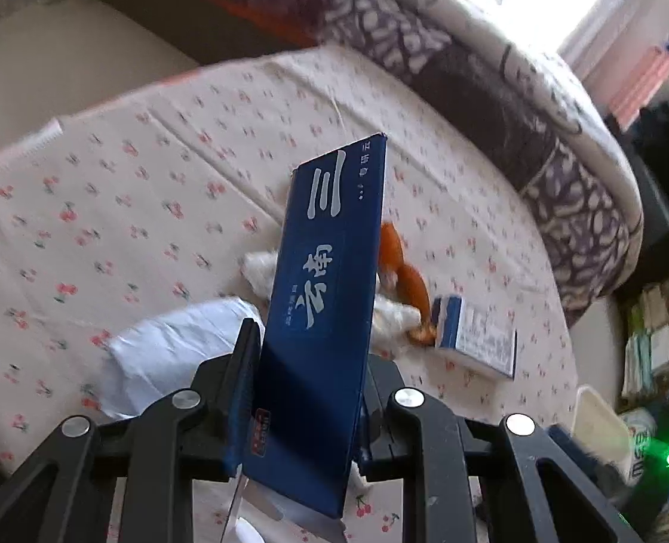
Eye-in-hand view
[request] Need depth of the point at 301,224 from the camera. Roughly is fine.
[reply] about 4 inches
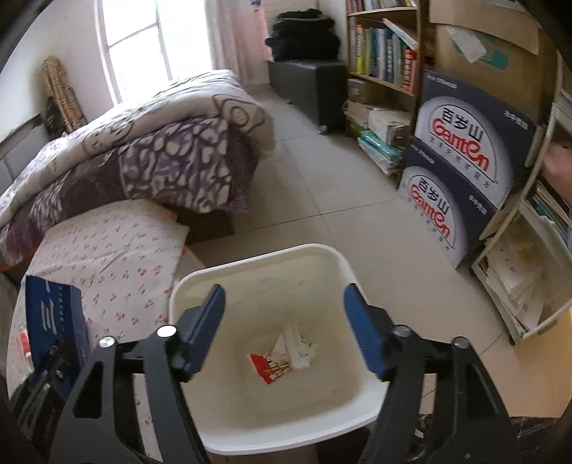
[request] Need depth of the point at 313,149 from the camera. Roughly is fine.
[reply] about 38 inches
